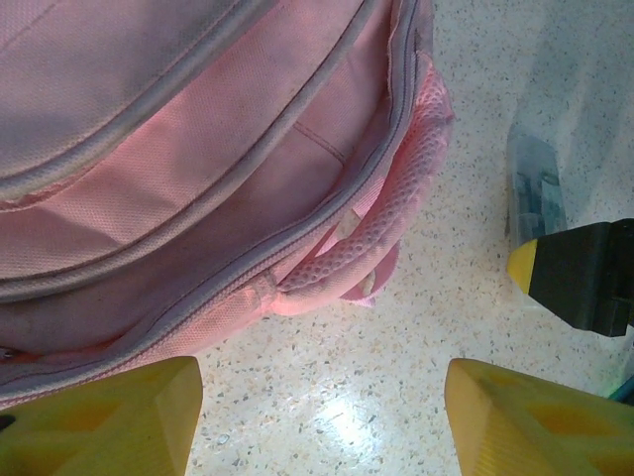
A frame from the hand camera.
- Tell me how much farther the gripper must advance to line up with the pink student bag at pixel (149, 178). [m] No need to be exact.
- 0.05 m
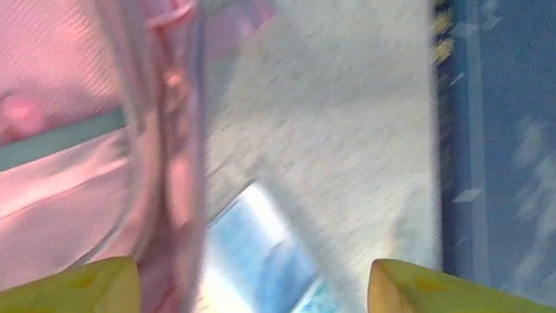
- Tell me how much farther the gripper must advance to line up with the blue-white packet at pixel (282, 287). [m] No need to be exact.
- 0.17 m
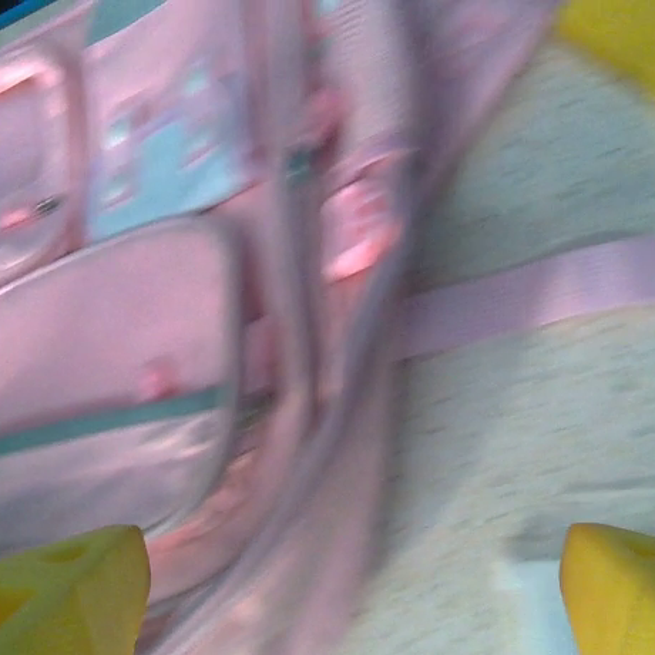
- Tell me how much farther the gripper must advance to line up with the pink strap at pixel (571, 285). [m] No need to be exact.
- 0.14 m
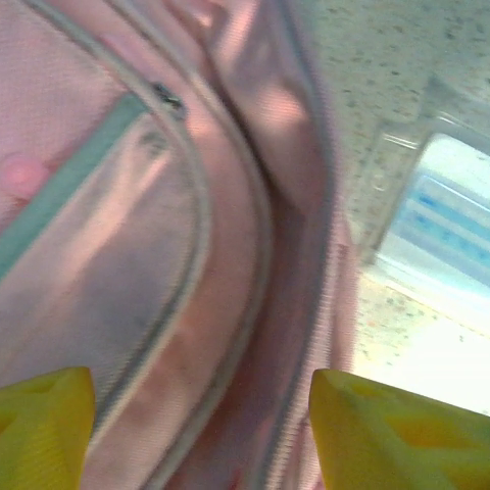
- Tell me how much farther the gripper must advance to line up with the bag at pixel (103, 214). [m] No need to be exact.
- 0.04 m
